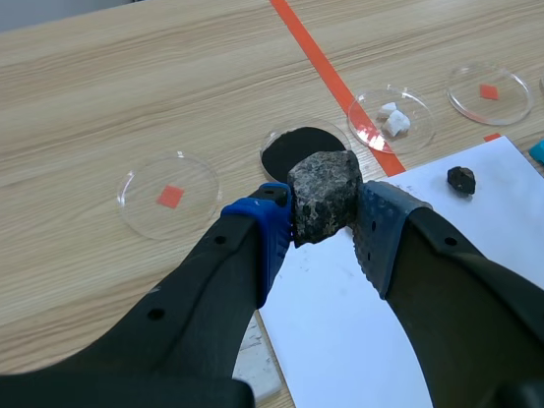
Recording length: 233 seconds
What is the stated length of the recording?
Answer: The stated length of the recording is 233 seconds.
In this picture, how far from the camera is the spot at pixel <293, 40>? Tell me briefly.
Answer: About 45.9 centimeters from the camera.
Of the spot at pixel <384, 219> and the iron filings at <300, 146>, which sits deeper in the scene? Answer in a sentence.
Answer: The iron filings at <300, 146> are the farther one.
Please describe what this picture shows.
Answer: A two-fingered gripper holds a rough dark rock above a wooden surface with white paper, an orange-red strip and several clear round dishes.
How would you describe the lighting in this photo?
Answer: Bright and fairly even
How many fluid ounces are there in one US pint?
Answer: There are 16 US fluid ounces in one US pint.
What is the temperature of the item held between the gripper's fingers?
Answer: The temperature of the held item cannot be determined from the photo.
